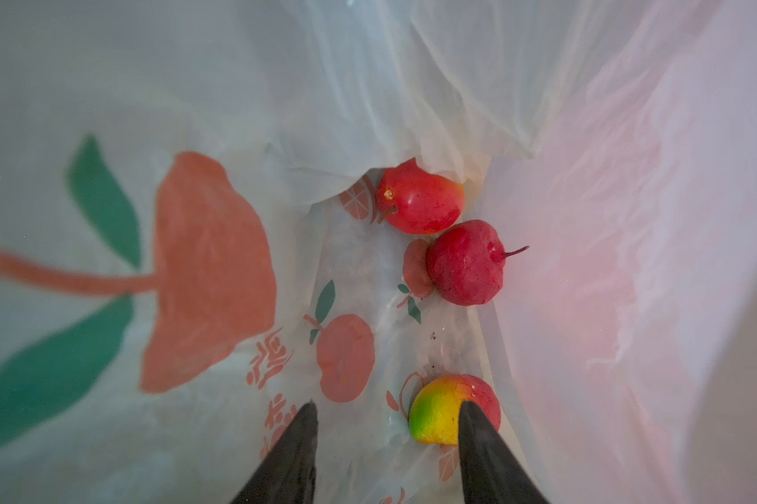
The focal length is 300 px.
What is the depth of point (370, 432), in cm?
19.1
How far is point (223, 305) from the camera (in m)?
0.133
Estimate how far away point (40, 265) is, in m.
0.095
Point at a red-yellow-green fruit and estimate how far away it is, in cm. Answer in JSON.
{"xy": [435, 410], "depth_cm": 21.2}
